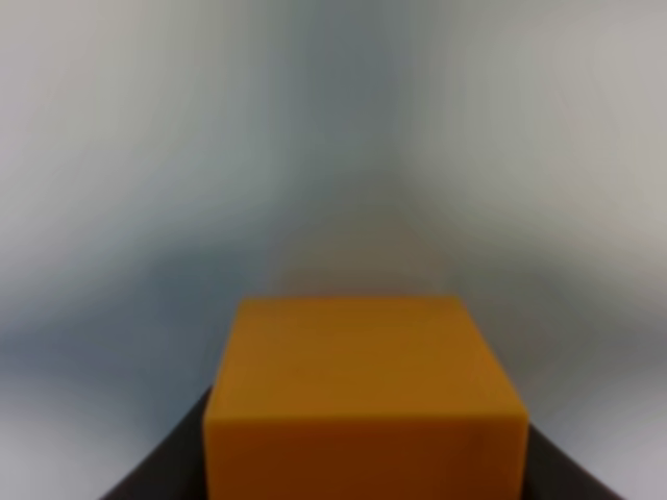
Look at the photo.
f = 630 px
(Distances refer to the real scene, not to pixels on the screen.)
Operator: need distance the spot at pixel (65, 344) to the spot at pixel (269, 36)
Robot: 7.8 centimetres.
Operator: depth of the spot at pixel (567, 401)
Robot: 13.9 centimetres.
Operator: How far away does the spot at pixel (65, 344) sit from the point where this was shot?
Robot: 13.8 centimetres.
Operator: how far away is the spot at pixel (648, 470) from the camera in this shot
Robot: 14.3 centimetres.
